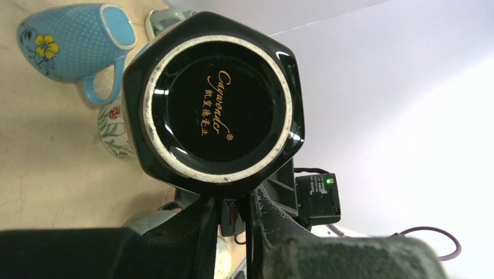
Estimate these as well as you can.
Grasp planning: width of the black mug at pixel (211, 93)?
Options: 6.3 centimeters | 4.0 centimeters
6.3 centimeters
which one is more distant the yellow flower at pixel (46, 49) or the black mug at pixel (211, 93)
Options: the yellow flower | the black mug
the yellow flower
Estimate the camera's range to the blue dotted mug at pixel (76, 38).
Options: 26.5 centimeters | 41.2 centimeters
26.5 centimeters
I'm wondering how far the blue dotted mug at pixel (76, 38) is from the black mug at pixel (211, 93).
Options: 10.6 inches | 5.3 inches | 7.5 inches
10.6 inches
